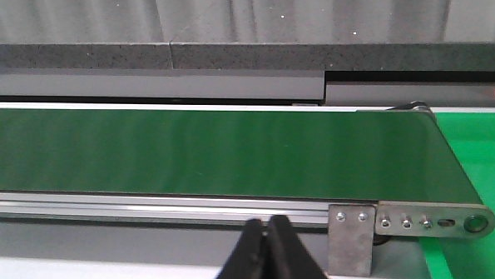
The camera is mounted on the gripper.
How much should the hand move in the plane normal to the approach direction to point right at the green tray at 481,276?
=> right by 166 mm, down by 144 mm
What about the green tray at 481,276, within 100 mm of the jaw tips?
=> nope
